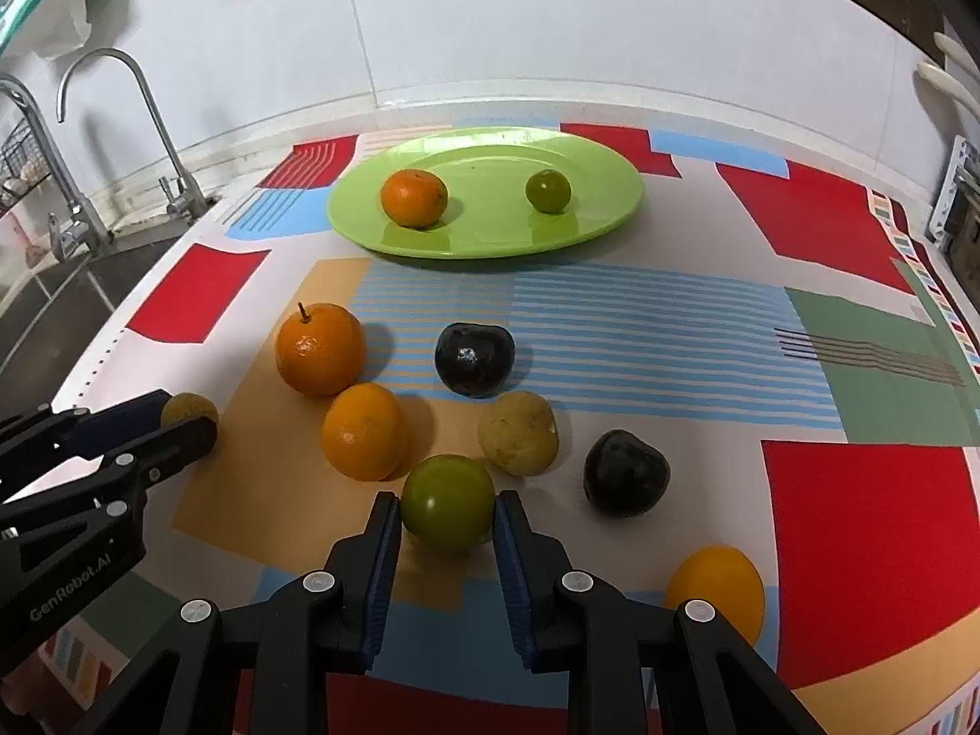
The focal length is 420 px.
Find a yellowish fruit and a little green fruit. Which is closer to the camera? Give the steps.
Yellowish fruit: pixel (518, 432), depth ≈ 12.8 cm
Little green fruit: pixel (547, 191), depth ≈ 22.5 cm
Depths: 12.8 < 22.5
Closer to the camera: yellowish fruit
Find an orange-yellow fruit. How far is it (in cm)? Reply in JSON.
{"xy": [715, 591], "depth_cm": 8.4}
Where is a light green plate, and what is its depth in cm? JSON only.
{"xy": [602, 211], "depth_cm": 21.8}
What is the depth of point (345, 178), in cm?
28.4
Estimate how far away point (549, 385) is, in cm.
16.4
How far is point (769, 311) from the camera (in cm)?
17.3
